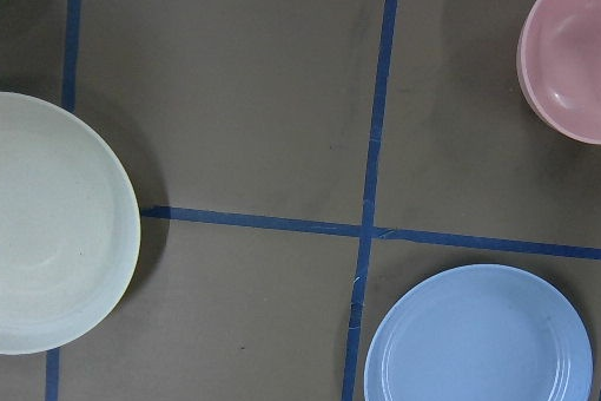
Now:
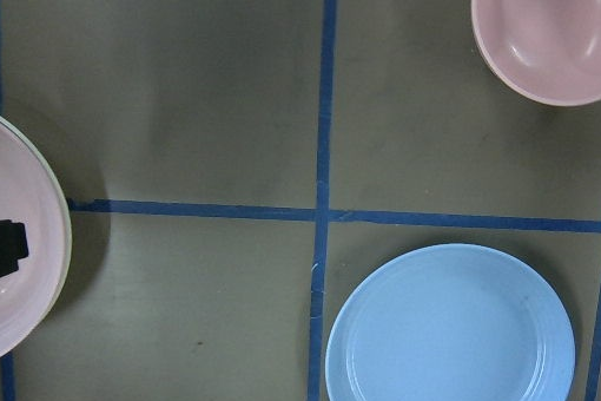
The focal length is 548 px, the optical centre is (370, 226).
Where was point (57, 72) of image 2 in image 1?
[130, 85]
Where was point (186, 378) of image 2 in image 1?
[227, 381]
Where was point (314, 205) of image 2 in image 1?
[359, 222]
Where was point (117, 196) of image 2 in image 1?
[177, 204]
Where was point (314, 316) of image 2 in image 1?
[352, 327]
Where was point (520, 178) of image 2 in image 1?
[548, 207]
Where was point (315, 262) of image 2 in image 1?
[356, 276]
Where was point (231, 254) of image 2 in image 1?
[279, 264]
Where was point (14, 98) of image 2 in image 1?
[89, 106]
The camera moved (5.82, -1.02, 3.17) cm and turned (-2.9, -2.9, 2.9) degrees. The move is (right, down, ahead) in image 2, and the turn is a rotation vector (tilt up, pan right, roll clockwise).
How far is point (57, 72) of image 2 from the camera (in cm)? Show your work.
Same point in image 1: (130, 85)
Lens distortion: small
Corrected for the turn = (130, 85) rotated by (2.9, 2.9, -2.9) degrees = (152, 70)
Shift in x = 152 - 57 = 95 px
Pixels from centre = 152 - 370 = -218 px
Depth = (focal length * move right - pixels from centre * move ahead) / shift = (548 * 5.82 - (-218) * 3.17) / 95 = (3189.36 - (-691.06)) / 95 = 3880.42 / 95 = 40.8 cm
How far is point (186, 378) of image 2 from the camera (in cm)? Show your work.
Same point in image 1: (227, 381)
Lens distortion: small
Corrected for the turn = (227, 381) rotated by (2.9, 2.9, -2.9) degrees = (265, 356)
Shift in x = 265 - 186 = 79 px
Pixels from centre = 265 - 370 = -105 px
Depth = (focal length * move right - pixels from centre * move ahead) / shift = (548 * 5.82 - (-105) * 3.17) / 79 = (3189.36 - (-332.85)) / 79 = 3522.21 / 79 = 44.6 cm
